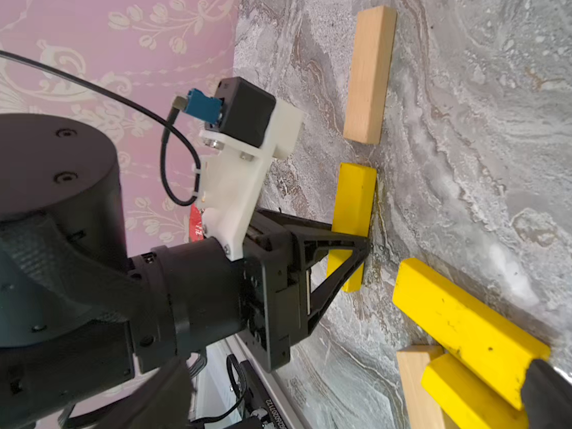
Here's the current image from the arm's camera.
Q1. what is distance of the point at (440, 392) to the camera
A. 13.8 inches
B. 6.9 inches
A1. B

Q2. Distance from the point at (440, 392) to the wooden block at (370, 75)?
A. 32.8 inches
B. 15.7 inches
C. 7.5 inches
A2. C

Q3. How far into the scene is the wooden block at (370, 75), counting from the camera?
A. 9.1 inches
B. 14.1 inches
A3. A

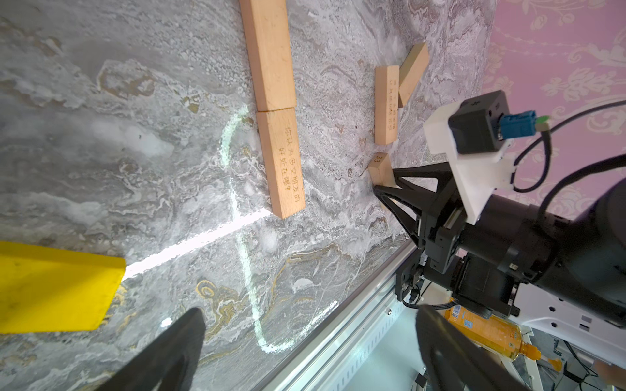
Q4. what is distance of the grey marble tabletop at (102, 152) to the camera
A. 9.0 inches
B. 4.1 inches
C. 6.1 inches
A4. B

Q5. Distance from the grey marble tabletop at (102, 152) to the point at (461, 148)?
A. 8.8 inches
B. 5.4 inches
A5. A

Q6. How far into the scene is the point at (94, 222), counting from the camera?
A. 33.1 inches
B. 4.3 inches
C. 16.7 inches
D. 8.4 inches
A6. B

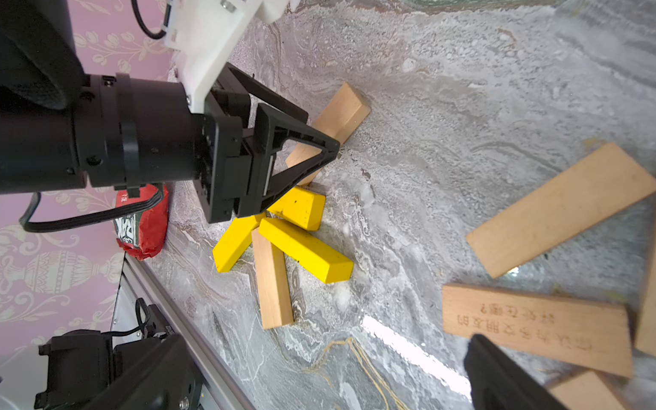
Q7. what is distance of the point at (329, 269) to the camera
A. 8.2 inches
B. 26.8 inches
C. 12.2 inches
D. 18.0 inches
A7. A

Q8. Distance from the wooden block at (534, 326) to the point at (374, 237)?
A. 25.1 inches
B. 13.8 inches
C. 4.1 inches
D. 7.5 inches
A8. C

Q9. How far into the scene is the wooden block at (534, 326), counting from the camera?
A. 5.6 inches
B. 10.4 inches
C. 19.6 inches
A9. A

